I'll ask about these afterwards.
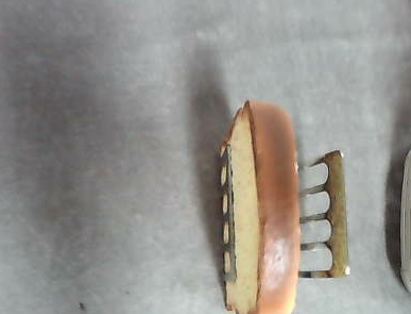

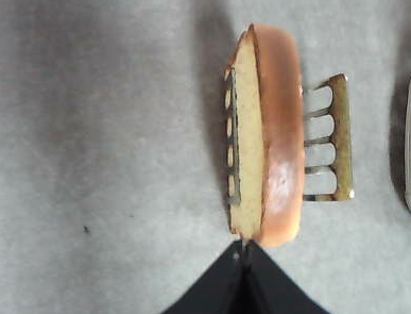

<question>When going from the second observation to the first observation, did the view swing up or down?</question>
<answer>up</answer>
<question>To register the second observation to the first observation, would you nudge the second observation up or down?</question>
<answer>down</answer>
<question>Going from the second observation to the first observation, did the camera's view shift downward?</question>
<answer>no</answer>
